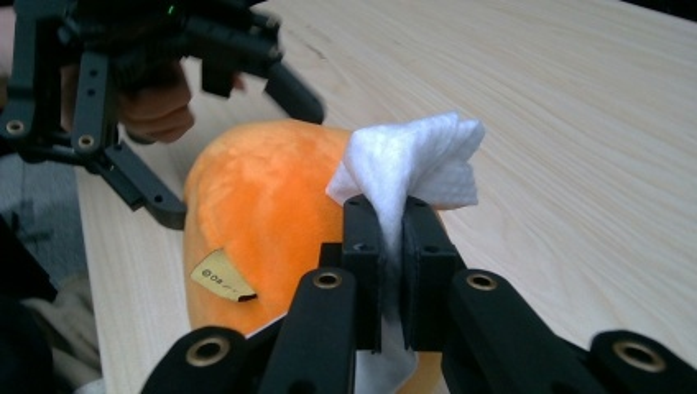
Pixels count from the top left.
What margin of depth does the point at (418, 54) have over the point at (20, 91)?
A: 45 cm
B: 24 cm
B
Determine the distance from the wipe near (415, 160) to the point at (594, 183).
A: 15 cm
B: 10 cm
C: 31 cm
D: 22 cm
D
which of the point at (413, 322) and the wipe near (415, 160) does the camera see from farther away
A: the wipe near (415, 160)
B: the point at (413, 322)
A
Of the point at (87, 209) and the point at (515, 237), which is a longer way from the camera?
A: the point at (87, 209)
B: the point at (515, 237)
A
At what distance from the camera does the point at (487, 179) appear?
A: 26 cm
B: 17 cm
A
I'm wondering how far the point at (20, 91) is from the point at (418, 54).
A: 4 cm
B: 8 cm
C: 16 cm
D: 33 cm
D
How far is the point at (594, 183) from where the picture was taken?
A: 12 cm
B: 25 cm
B
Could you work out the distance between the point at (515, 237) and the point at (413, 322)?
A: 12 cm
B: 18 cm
B
